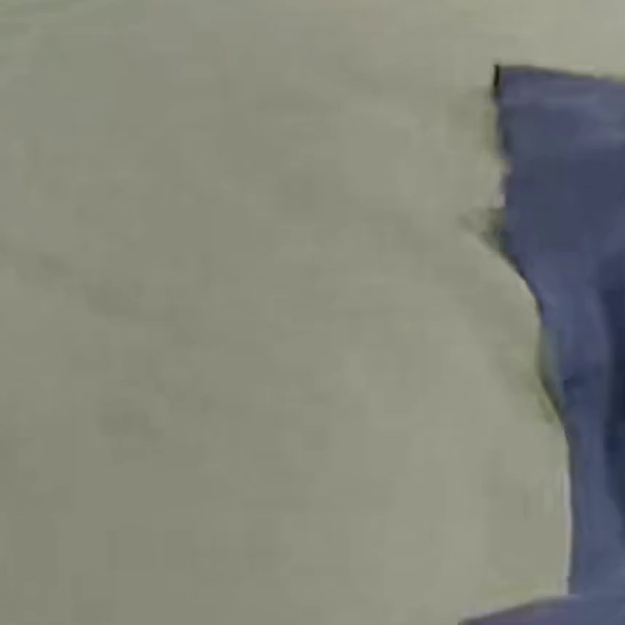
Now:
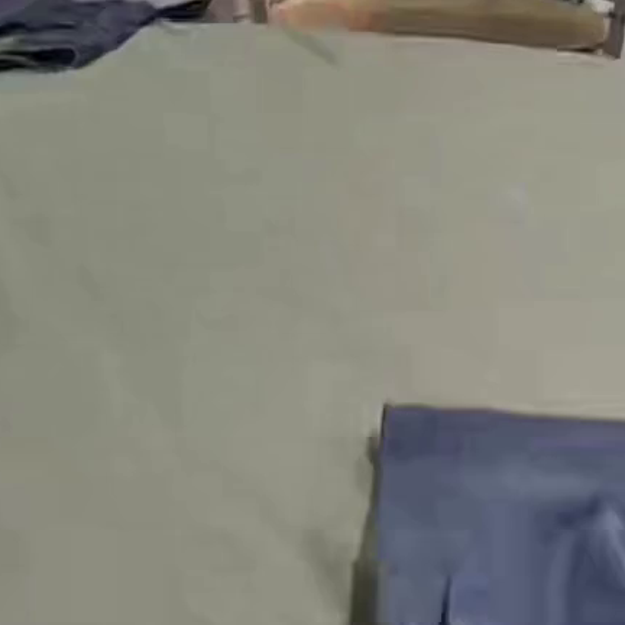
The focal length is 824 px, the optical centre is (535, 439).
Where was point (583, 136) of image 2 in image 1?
out of view
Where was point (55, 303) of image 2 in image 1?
[151, 102]
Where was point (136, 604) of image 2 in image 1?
[278, 249]
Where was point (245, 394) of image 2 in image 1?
[340, 132]
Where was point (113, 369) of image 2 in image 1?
[219, 130]
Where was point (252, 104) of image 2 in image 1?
out of view
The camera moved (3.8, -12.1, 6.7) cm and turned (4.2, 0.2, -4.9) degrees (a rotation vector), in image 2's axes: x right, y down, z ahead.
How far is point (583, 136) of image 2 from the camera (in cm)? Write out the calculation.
Match in image 1: out of view, so can't triangulate
Depth ≈ 67.2 cm
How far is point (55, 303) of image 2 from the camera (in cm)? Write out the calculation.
Match in image 1: (151, 102)
Lens distortion: too large to triangulate
Depth ≈ 39.6 cm
